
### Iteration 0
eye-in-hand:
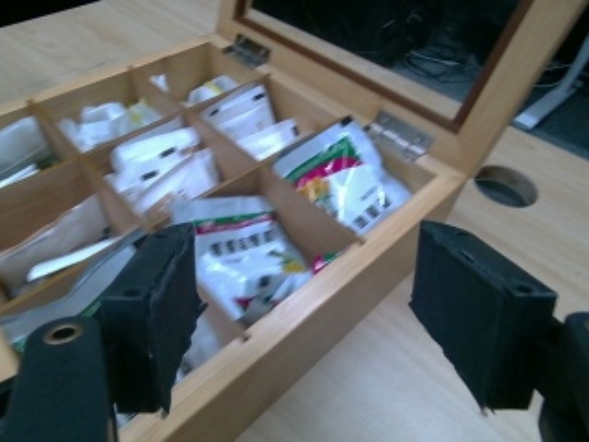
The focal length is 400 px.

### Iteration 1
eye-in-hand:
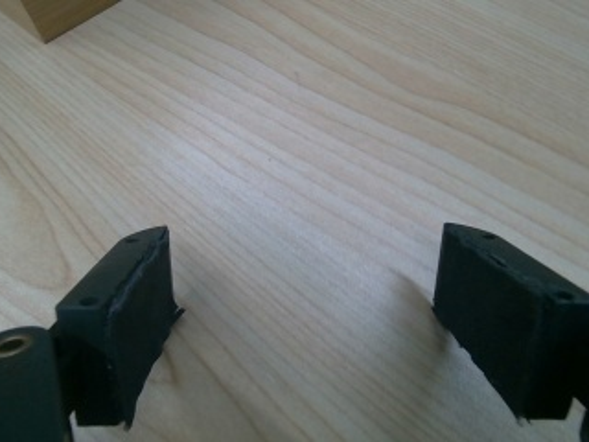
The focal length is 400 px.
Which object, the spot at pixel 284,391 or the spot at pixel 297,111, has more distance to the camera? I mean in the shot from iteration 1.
The spot at pixel 297,111, I'd say.
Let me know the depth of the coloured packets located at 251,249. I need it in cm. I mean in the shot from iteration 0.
Approximately 20.0 centimeters.
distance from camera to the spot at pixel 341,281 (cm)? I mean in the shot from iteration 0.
17.1 centimeters or so.
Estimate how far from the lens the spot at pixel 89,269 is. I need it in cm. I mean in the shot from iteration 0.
Estimated at 16.3 centimeters.
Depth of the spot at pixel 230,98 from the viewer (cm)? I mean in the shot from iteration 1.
Depth: 13.8 centimeters.
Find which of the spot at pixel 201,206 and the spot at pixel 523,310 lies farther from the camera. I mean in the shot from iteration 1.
The spot at pixel 201,206 is further away.
